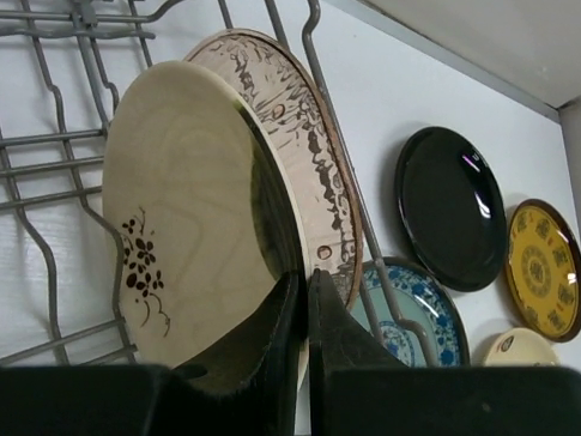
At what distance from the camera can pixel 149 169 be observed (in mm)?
217

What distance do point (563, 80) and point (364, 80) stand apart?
339 millimetres

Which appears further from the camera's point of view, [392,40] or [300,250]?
[392,40]

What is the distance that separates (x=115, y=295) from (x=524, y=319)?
1.235 ft

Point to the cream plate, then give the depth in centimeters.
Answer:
[177, 206], 21.2 centimeters

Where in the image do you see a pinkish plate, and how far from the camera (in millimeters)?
[303, 159], 167 millimeters

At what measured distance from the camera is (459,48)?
517 mm

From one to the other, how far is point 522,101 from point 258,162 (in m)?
0.530

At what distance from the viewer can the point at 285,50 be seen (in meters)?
0.179

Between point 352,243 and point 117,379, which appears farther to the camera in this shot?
point 352,243

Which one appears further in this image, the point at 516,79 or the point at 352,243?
the point at 516,79

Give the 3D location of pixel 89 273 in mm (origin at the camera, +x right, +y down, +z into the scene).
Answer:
(-102, 29, 248)

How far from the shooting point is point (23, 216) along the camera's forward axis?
0.778 feet

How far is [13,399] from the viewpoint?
3.4cm

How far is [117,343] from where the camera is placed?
247 millimetres

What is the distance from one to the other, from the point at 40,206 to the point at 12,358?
2.87 inches

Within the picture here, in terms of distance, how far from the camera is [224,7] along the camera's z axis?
305 millimetres

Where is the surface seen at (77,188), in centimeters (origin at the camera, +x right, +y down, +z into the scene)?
(-11.1, -1.5, 25.4)

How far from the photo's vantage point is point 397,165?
37.6 centimetres
